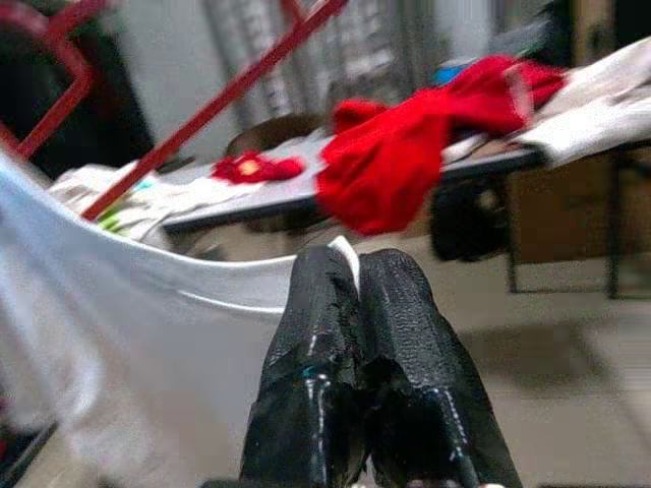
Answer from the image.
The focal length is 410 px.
* **the spot at (556,159) or the spot at (522,82) farther away:** the spot at (522,82)
* **front-most of the spot at (624,120), the spot at (569,77):** the spot at (624,120)
* **the spot at (514,138) depth (from camera):** 0.65 m
* **depth reading for the spot at (415,127):** 0.66 m
